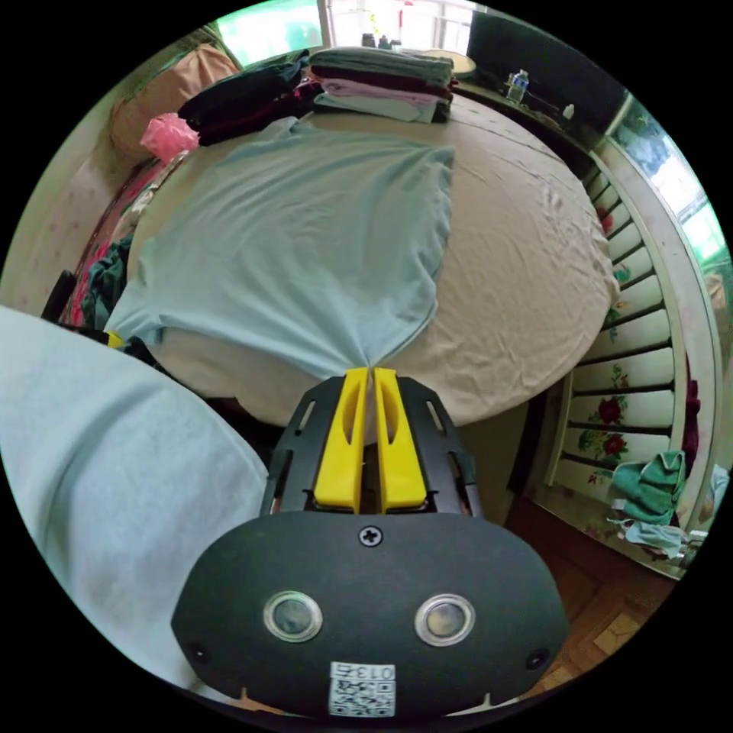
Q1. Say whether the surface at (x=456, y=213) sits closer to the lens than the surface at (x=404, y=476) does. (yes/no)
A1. No

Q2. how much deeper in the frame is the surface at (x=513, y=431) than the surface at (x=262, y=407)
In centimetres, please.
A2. 73.2

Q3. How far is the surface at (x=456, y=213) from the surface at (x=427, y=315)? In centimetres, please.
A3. 17.8

